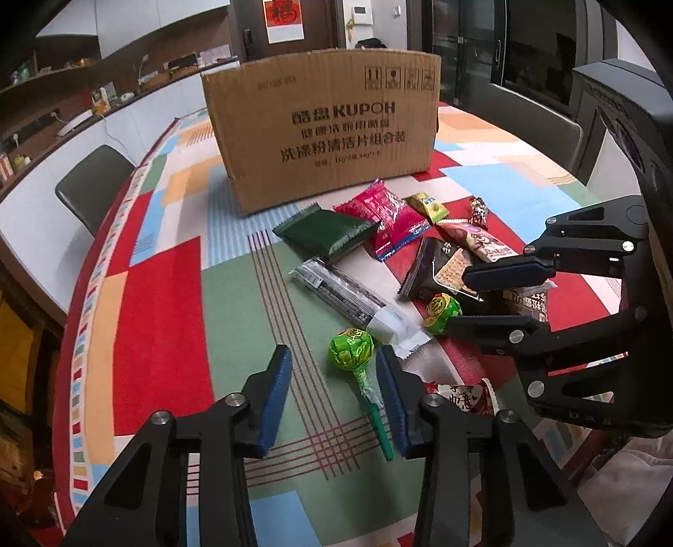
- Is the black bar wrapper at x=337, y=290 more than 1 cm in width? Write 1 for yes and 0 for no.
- 1
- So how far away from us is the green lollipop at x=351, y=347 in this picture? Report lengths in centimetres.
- Approximately 13.7 cm.
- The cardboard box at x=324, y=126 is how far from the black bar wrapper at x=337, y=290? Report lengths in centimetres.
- Approximately 15.4 cm.
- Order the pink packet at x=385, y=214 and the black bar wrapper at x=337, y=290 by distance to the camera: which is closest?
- The black bar wrapper.
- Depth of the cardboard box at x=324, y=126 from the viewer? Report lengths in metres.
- Approximately 0.205 m.
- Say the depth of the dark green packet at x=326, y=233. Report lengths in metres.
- Approximately 0.198 m.
